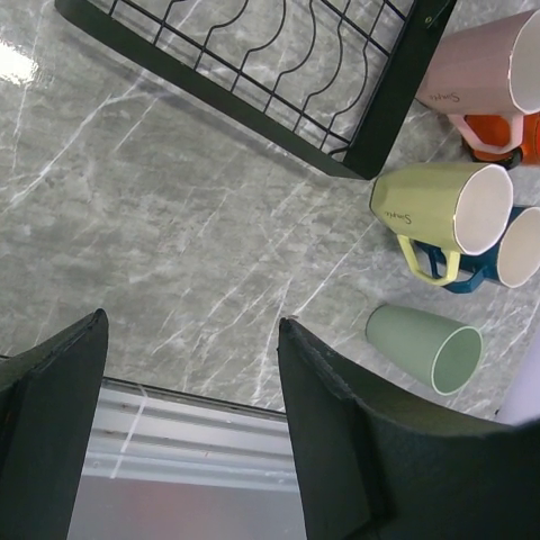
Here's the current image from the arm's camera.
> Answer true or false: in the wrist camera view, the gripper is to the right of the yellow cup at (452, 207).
False
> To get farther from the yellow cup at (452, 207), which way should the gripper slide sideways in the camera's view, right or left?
Left
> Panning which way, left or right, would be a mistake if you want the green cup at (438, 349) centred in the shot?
Left
